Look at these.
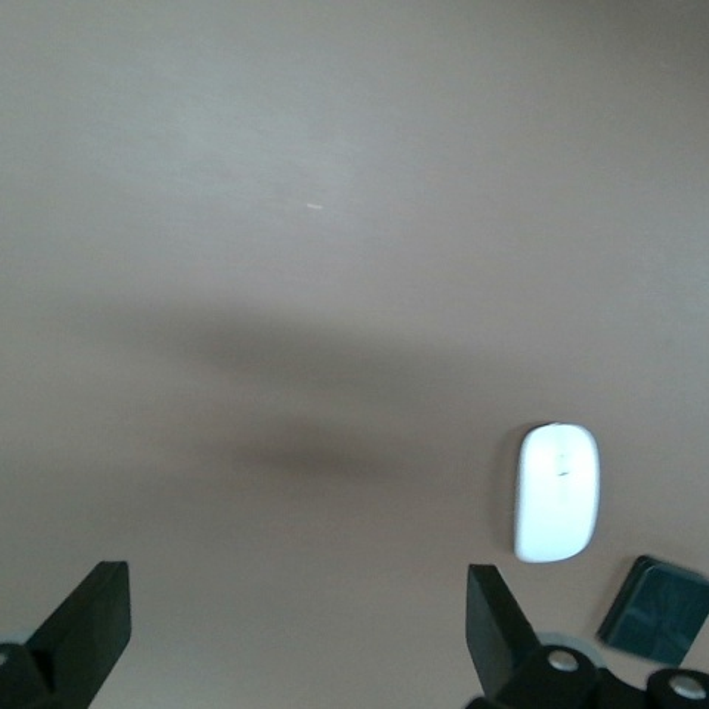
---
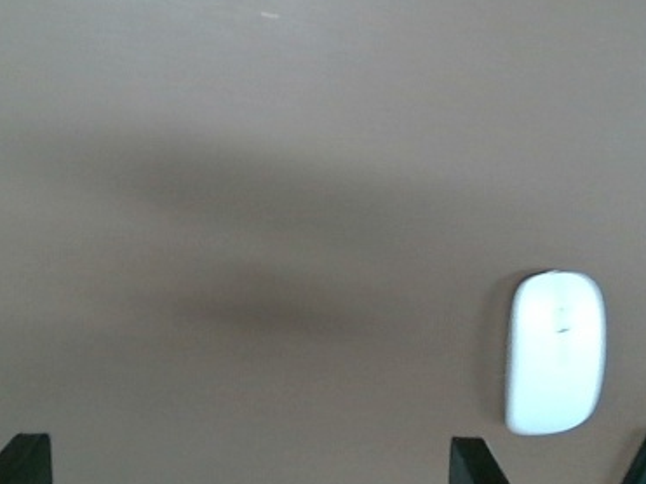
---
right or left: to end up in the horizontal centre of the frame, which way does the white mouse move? left
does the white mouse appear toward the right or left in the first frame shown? right
